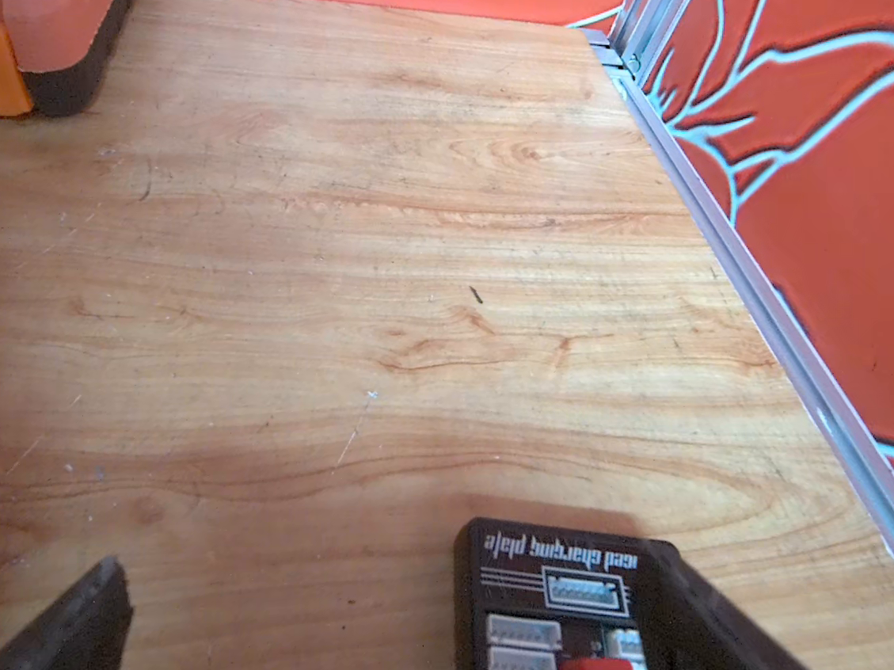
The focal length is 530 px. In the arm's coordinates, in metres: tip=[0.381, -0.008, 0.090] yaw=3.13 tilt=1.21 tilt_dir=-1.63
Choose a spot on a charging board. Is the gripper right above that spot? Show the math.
Charging board: pixel (557, 636)
Where the gripper would land: (345, 658)
Gap right in the image ≈ 0.056 m
Gap up in the image ≈ 0.004 m
Image right, in the arm's axes = (cos(yaw), sin(yaw)) = (cos(3.13), sin(3.13)) = (-1.000, 0.012)
Image up, in the arm's axes = (-sin(yaw), cos(yaw)) = (-0.012, -1.000)
Move = gap right × image right + gap up × image up = 0.056 × (-1.000, 0.012) + 0.004 × (-0.012, -1.000) = (-0.056, -0.003) m
Goal = tip + move = (0.381, -0.008) + (-0.056, -0.003) = (0.325, -0.011) m
Distance to move = √((-0.056)² + (-0.003)²) = 0.056 m
Lined up (within 0.02 m)? 0.056 ≥ 0.02, so no
